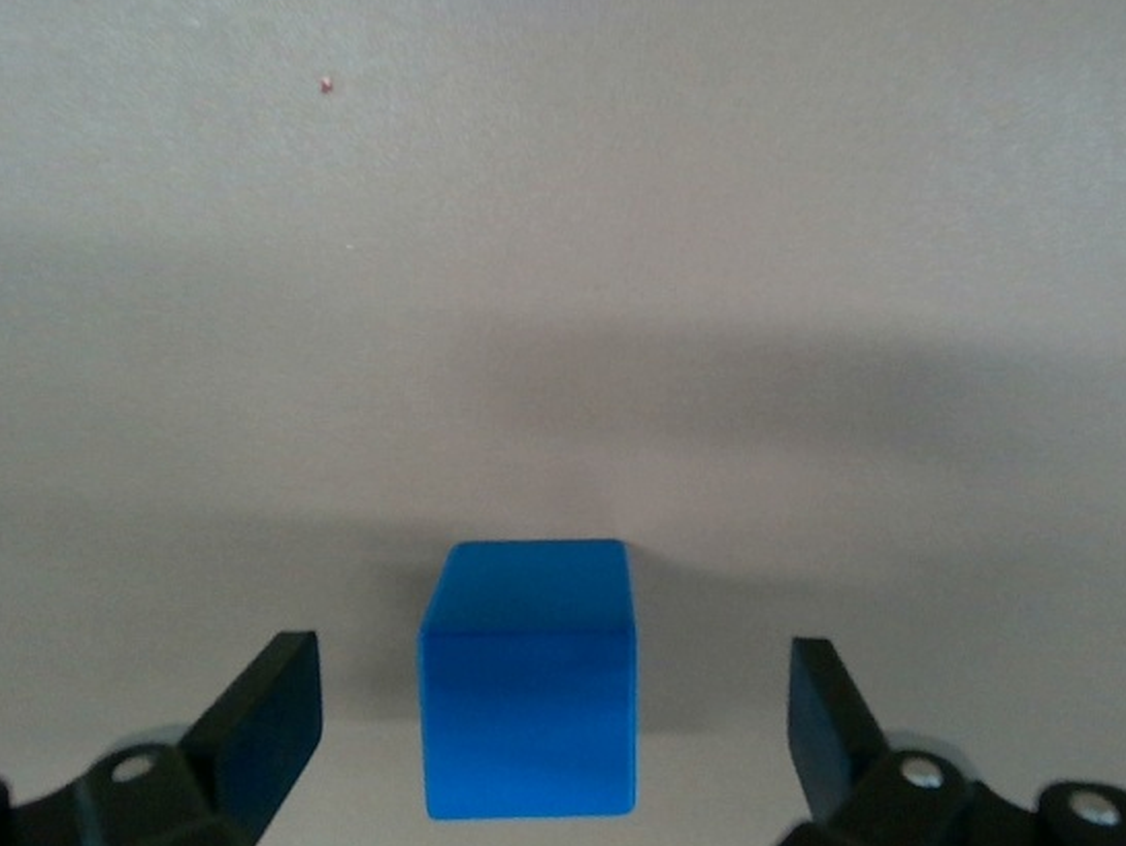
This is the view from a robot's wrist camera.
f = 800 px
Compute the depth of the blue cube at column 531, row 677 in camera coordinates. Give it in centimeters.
17.7 centimeters
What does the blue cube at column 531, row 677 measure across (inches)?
1.9 inches
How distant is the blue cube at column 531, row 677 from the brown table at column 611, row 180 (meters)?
0.122 meters
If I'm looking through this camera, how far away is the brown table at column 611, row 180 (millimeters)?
207 millimeters
